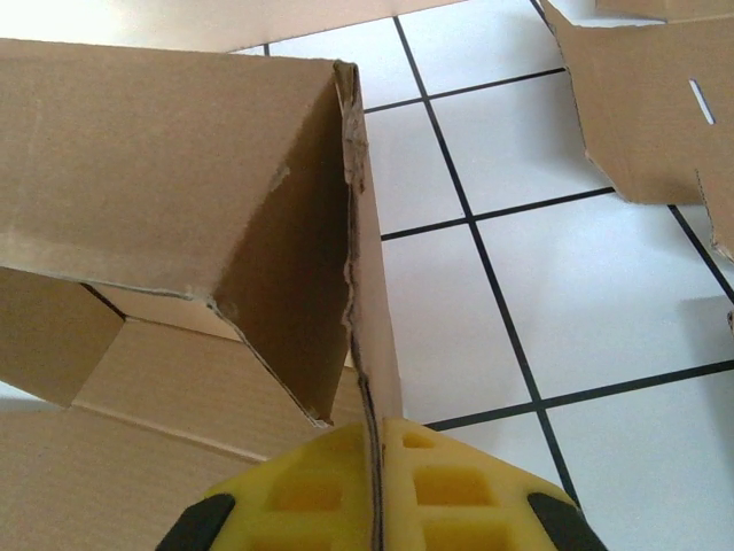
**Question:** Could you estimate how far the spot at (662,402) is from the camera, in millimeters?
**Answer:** The camera is 184 millimeters from the spot at (662,402).

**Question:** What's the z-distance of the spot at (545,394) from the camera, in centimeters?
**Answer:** Estimated at 19.1 centimeters.

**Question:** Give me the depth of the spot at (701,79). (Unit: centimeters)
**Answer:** Around 26.7 centimeters.

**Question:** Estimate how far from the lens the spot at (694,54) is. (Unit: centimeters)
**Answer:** Around 27.8 centimeters.

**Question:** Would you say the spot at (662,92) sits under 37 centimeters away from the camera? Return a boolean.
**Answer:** true

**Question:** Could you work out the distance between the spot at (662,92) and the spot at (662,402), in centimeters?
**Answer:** About 18.8 centimeters.

